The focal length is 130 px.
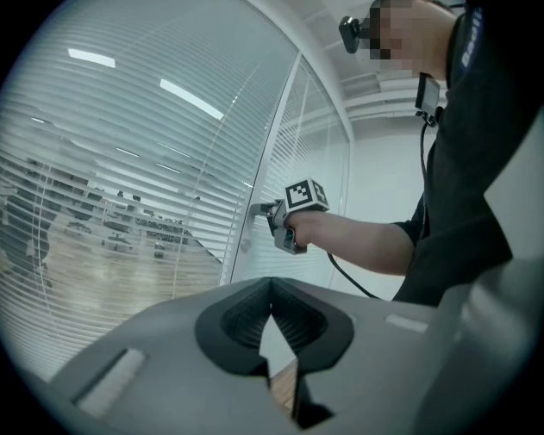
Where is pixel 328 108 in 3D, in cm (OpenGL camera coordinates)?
(39.4, 76.9, -71.4)

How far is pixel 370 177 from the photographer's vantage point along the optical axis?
0.91 meters

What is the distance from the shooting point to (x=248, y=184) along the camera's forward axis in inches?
15.62

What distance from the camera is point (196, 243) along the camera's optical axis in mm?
310

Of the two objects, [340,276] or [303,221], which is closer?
[303,221]

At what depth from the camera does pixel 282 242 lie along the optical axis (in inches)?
11.60

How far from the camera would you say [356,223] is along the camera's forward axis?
0.739 feet

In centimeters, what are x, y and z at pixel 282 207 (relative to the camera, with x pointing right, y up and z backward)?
(2.4, 2.4, -29.5)

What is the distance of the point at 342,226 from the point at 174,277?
41.0 cm

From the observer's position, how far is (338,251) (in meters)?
0.23

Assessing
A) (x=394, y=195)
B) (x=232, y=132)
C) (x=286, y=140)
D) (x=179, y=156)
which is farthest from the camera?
(x=394, y=195)

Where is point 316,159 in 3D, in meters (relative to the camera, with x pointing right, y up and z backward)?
(0.238, 0.308, -0.638)

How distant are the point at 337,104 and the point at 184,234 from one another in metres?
1.23

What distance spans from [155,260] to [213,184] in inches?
9.47

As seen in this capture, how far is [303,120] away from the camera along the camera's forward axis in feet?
1.78

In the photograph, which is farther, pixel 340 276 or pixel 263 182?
pixel 340 276

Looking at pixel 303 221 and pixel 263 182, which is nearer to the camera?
pixel 303 221

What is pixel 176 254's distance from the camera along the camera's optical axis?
0.902ft

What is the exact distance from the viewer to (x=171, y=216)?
0.27m

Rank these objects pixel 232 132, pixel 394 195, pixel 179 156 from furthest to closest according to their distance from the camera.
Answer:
pixel 394 195 > pixel 232 132 > pixel 179 156

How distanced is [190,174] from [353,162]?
1.25 m

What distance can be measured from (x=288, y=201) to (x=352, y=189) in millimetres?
974

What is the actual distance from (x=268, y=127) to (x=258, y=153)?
4.98 inches
